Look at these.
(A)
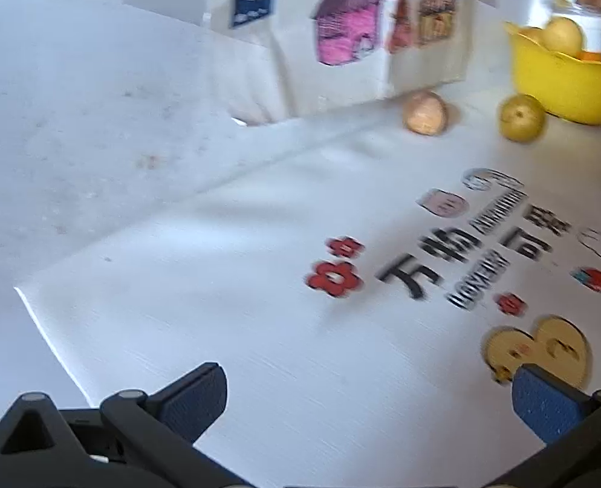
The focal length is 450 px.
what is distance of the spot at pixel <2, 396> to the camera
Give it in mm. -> 186 mm
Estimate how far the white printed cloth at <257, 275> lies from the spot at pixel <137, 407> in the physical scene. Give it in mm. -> 170 mm
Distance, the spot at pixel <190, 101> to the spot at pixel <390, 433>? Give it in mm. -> 239 mm
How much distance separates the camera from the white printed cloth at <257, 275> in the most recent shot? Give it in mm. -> 258 mm
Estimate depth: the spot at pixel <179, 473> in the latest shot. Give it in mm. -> 67 mm
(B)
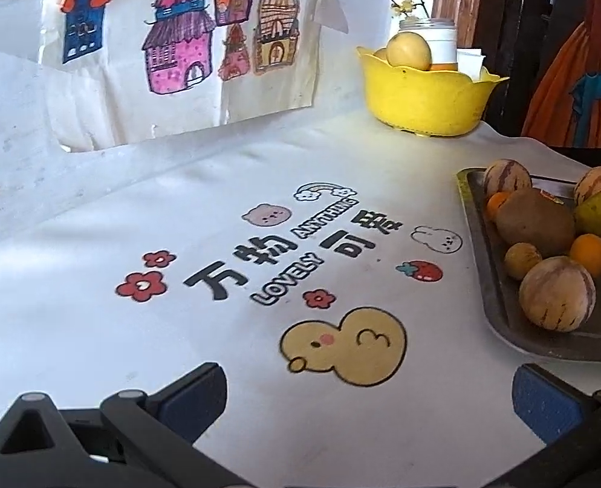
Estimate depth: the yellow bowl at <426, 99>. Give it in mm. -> 529 mm
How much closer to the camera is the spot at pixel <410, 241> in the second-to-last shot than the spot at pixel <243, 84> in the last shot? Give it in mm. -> 155 mm
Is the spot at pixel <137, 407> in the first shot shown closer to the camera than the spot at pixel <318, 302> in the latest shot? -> yes
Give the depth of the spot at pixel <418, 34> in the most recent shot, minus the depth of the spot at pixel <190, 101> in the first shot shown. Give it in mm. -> 207 mm
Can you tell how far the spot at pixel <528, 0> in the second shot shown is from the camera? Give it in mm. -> 738 mm
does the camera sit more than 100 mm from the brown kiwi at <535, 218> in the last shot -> yes
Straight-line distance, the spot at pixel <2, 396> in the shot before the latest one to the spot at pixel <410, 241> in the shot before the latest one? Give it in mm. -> 264 mm
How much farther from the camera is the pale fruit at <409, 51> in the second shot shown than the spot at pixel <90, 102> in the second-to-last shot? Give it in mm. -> 253 mm
